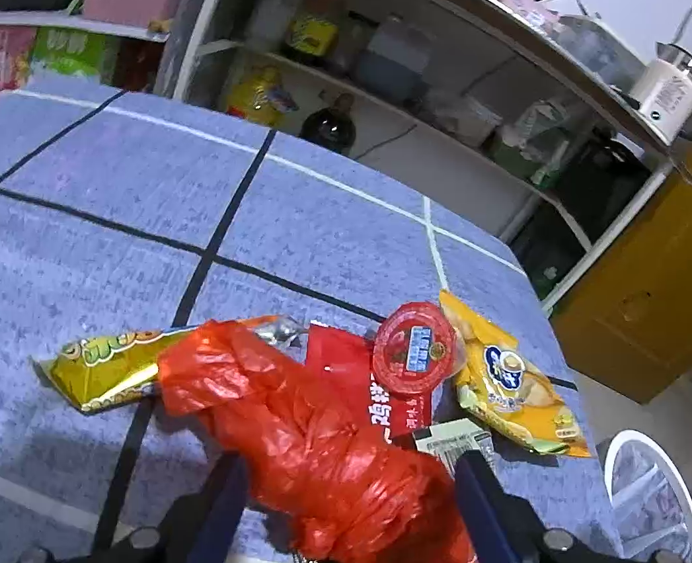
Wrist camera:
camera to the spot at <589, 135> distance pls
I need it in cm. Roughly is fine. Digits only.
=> 106
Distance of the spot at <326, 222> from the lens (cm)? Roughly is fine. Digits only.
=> 30
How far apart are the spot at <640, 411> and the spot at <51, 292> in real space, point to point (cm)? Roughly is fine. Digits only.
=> 182
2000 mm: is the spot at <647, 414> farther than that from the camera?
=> No
